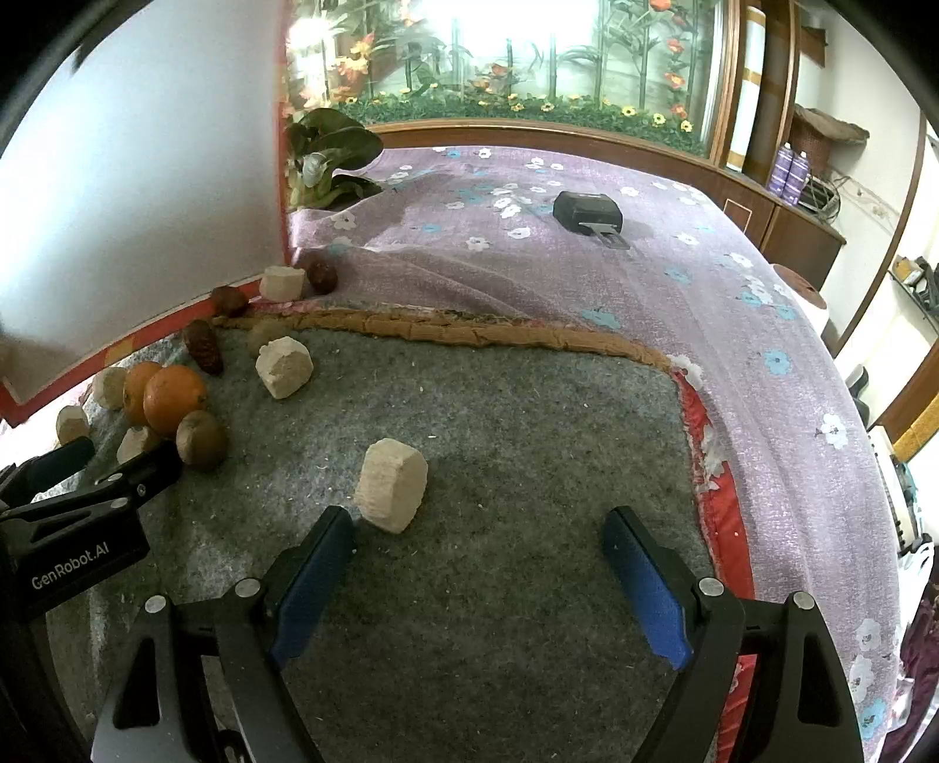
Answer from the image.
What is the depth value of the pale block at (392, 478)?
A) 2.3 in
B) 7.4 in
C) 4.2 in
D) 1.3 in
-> C
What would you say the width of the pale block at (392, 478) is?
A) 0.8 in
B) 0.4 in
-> A
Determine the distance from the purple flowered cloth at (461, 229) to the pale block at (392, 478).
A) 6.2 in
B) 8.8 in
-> B
